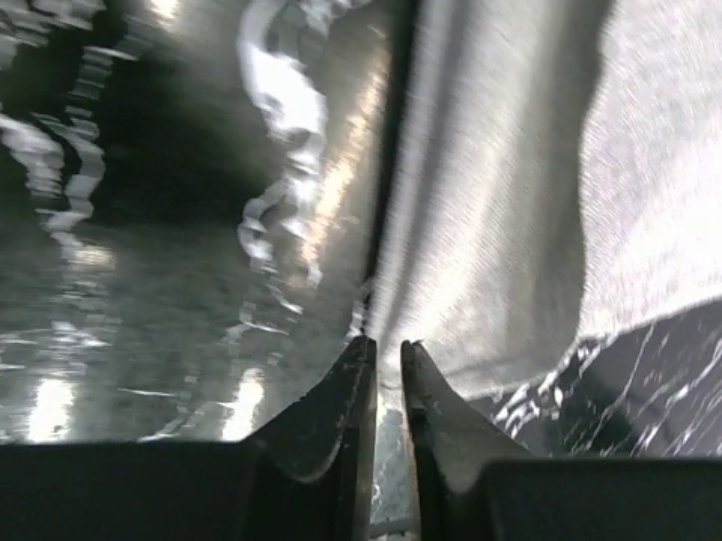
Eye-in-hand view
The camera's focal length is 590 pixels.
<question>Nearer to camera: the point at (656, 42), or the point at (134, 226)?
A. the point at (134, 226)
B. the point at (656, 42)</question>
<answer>A.</answer>
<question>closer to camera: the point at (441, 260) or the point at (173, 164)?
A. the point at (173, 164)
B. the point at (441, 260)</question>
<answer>A.</answer>
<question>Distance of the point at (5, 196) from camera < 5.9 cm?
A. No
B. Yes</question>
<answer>A.</answer>
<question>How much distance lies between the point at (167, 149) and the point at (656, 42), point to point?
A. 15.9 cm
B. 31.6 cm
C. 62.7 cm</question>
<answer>A.</answer>
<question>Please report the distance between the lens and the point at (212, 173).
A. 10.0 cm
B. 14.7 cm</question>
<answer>B.</answer>
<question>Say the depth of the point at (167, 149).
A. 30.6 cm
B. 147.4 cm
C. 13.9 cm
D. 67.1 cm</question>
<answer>C.</answer>
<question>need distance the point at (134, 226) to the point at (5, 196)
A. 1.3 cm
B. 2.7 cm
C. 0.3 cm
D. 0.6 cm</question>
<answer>B.</answer>
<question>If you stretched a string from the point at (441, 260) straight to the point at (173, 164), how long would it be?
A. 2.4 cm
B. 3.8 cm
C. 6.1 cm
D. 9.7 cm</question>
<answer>D.</answer>
